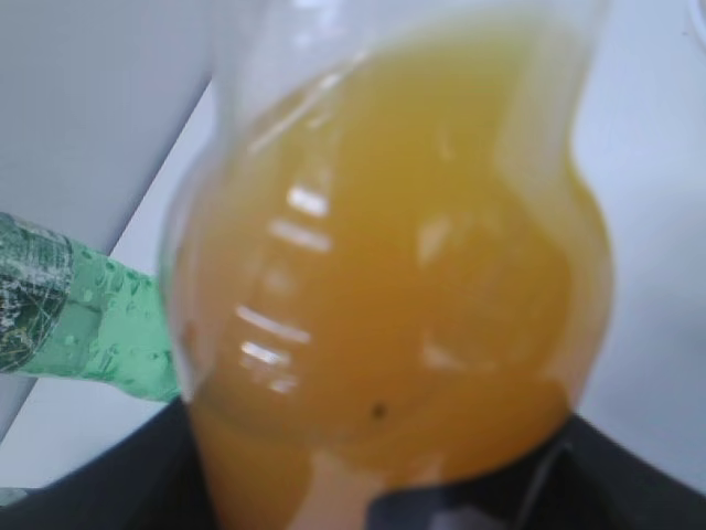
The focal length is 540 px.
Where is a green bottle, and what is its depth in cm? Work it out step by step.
Position in the image: (82, 317)
Edge pixels: (75, 378), (98, 253)
Size in pixels = √((98 - 75)² + (378 - 253)²) = 127 px
Actual size ≈ 5.3 cm
Distance from the camera = focal length × actual size / size in pixels = 540 × 5.3 / 127 = 22.5 cm
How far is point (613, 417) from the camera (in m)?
0.181
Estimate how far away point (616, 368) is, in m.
0.187
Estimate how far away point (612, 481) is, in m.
0.071
